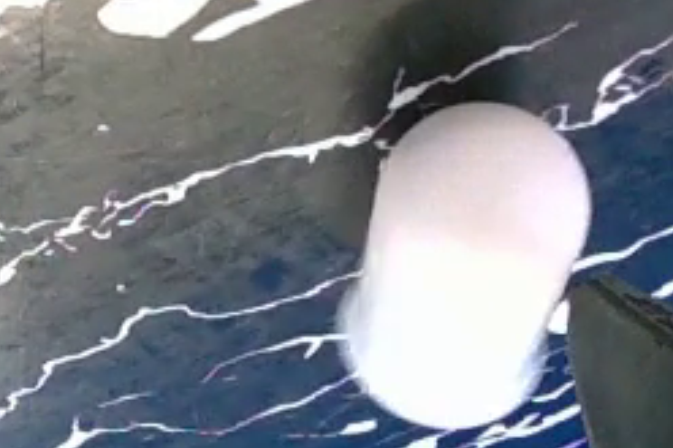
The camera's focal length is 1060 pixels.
Operator: Is it left or right that the white cap at (470, 256) needs to move in order to be horizontally centred in the image?
Robot: left
Operator: Is the white cap at (470, 256) too wide to fit between the fingers when they open to 5 cm?
Robot: No
